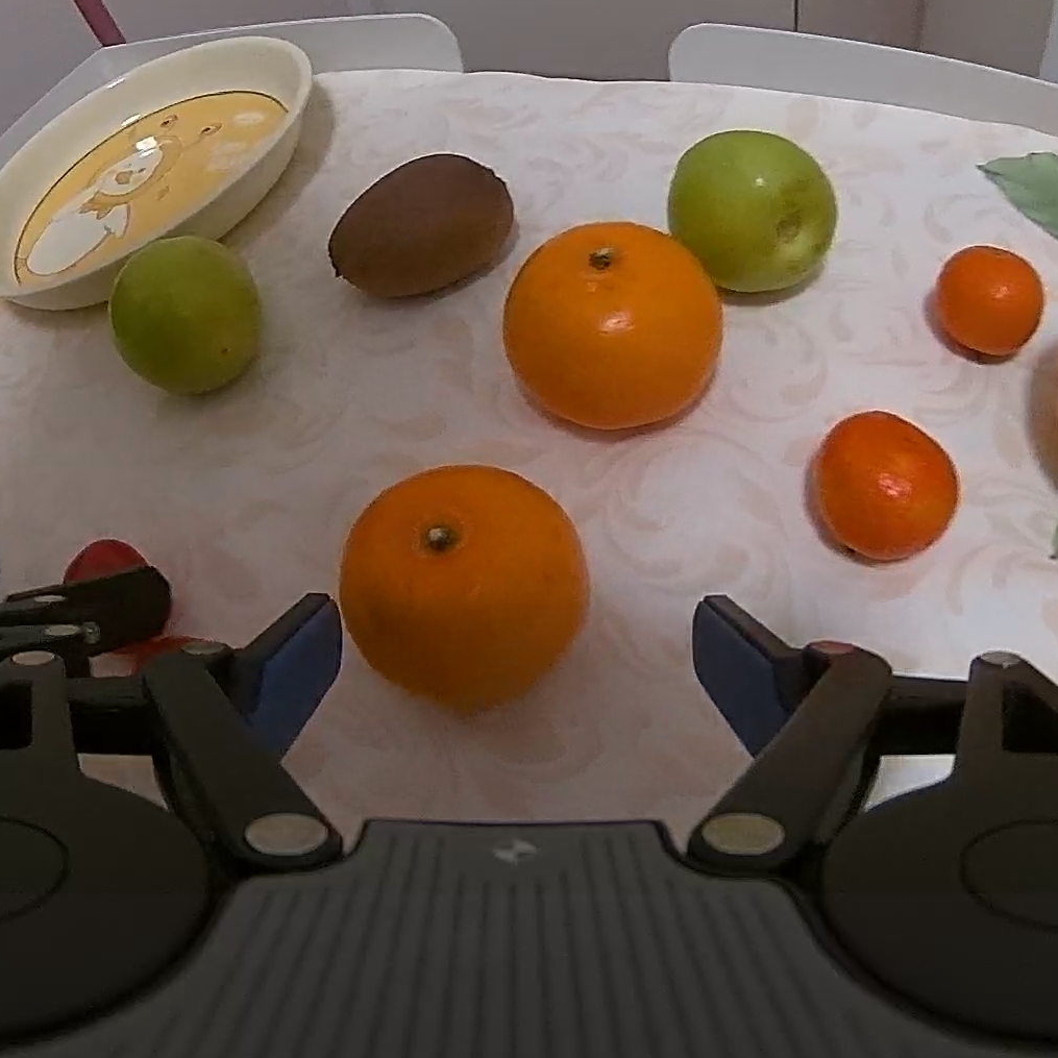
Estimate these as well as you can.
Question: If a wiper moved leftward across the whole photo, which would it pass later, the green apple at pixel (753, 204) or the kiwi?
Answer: The kiwi.

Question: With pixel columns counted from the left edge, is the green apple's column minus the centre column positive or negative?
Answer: Positive.

